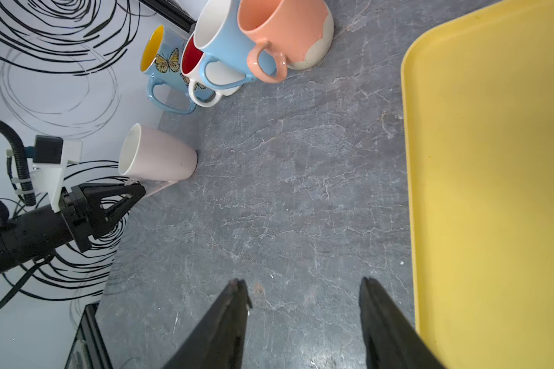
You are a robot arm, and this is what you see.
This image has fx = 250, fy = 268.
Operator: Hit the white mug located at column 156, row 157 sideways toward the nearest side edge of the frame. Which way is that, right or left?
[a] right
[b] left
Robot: [b]
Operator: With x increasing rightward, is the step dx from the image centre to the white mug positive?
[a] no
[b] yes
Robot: [a]
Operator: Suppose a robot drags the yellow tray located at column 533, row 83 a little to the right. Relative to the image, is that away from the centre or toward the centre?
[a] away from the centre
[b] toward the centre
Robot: [a]
